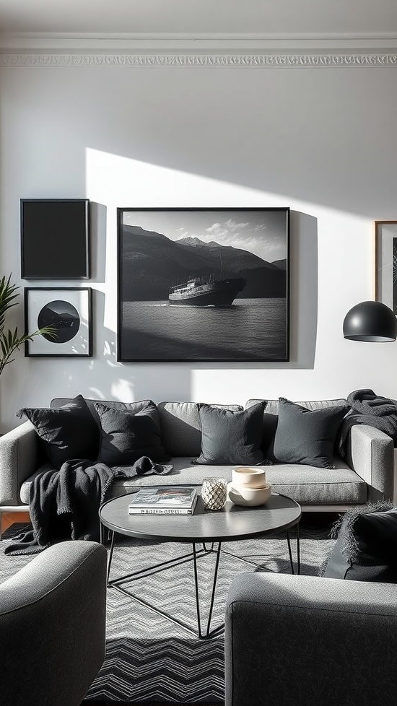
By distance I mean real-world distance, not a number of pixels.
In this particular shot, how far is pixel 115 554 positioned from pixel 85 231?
223cm

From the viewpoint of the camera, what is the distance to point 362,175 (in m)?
4.40

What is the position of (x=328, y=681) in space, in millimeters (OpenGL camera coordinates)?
(293, -738, -1390)

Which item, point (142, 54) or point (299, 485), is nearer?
point (299, 485)

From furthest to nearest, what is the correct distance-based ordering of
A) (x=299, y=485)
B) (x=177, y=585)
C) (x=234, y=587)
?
1. (x=299, y=485)
2. (x=177, y=585)
3. (x=234, y=587)

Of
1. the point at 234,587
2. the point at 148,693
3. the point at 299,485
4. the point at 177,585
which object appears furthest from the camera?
the point at 299,485

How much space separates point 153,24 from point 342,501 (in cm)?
337

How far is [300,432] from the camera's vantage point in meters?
3.84

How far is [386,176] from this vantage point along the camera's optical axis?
4395 mm

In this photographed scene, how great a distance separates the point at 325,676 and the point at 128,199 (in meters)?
3.63

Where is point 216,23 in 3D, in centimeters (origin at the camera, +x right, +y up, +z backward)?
(13, 225, -423)

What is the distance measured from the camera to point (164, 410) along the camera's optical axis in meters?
4.21

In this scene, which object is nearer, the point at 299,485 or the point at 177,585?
the point at 177,585

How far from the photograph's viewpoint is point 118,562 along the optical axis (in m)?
3.27

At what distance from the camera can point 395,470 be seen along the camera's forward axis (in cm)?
357

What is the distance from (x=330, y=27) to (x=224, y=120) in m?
0.95

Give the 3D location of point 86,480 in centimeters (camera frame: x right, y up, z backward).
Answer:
(-63, -72, -348)

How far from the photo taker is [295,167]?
4.41m

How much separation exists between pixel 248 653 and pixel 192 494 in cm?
135

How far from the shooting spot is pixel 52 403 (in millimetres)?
4203

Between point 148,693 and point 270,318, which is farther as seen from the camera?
point 270,318

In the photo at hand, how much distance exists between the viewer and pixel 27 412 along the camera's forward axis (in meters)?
3.75

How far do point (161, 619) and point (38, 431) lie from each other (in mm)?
1541
